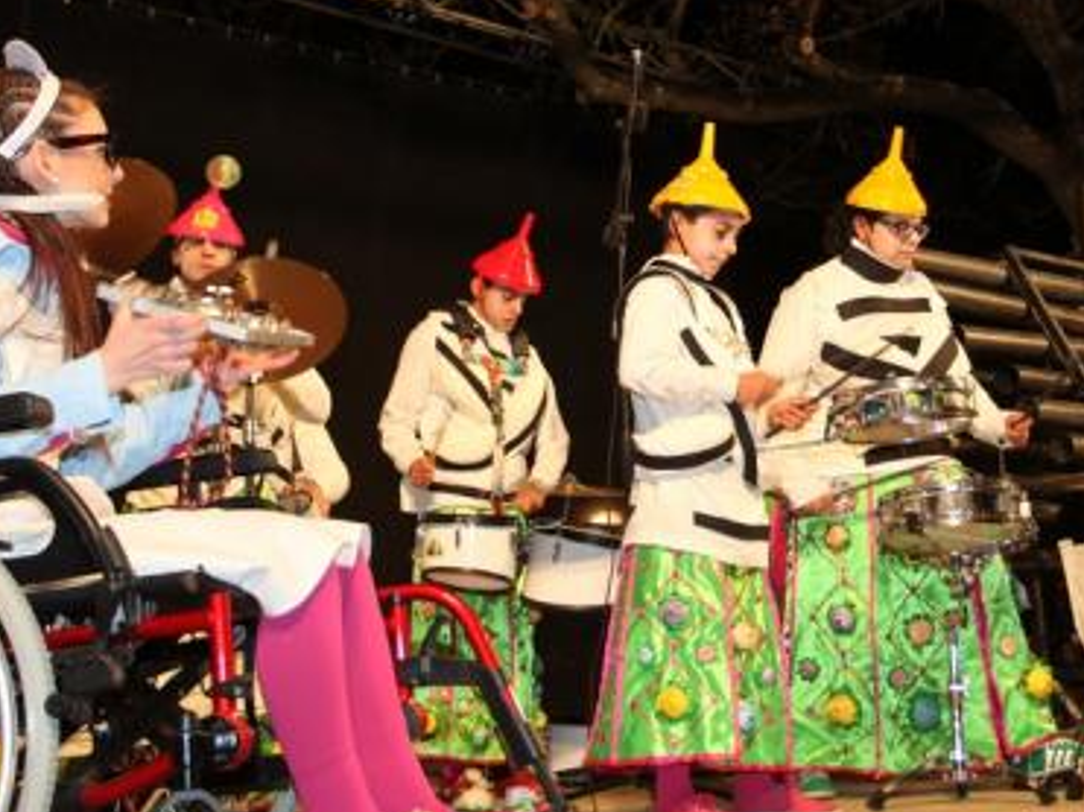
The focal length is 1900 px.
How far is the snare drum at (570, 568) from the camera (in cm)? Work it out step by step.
Endpoints: (522, 568), (618, 568)
Real span: about 26.5 cm
Span in pixels = 618 - 522 = 96 px
Depth = focal length * real span / span in pixels = 1900 * 26.5 / 96 = 524.5 cm
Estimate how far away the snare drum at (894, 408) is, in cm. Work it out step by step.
Endpoints: (831, 418), (972, 406)
Real span: about 32.2 cm
Span in pixels = sqrt((972 - 831)^2 + (418 - 406)^2) = 142 px
Depth = focal length * real span / span in pixels = 1900 * 32.2 / 142 = 430.8 cm
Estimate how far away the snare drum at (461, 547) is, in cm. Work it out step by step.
Endpoints: (411, 554), (520, 553)
Real span: about 28.8 cm
Span in pixels = sqrt((520 - 411)^2 + (554 - 553)^2) = 109 px
Depth = focal length * real span / span in pixels = 1900 * 28.8 / 109 = 502.0 cm
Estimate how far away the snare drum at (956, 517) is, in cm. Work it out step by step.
Endpoints: (877, 522), (1034, 513)
Real span: about 37.0 cm
Span in pixels = sqrt((1034 - 877)^2 + (522 - 513)^2) = 157 px
Depth = focal length * real span / span in pixels = 1900 * 37.0 / 157 = 447.8 cm
